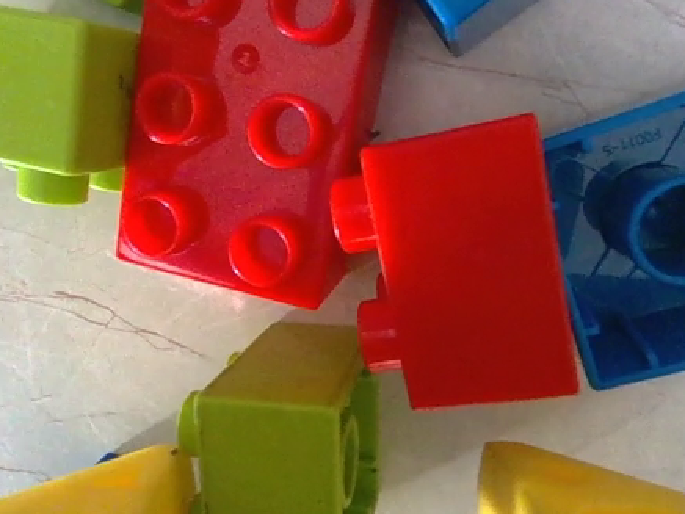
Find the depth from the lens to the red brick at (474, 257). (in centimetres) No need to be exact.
7cm, roughly.
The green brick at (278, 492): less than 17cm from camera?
Yes
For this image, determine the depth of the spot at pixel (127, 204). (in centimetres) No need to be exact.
About 8cm from the camera.
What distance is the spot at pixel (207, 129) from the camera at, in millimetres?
I'd say 80mm.
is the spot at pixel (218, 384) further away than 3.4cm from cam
Yes
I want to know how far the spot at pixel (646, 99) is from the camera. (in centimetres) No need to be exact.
It's about 9cm away.
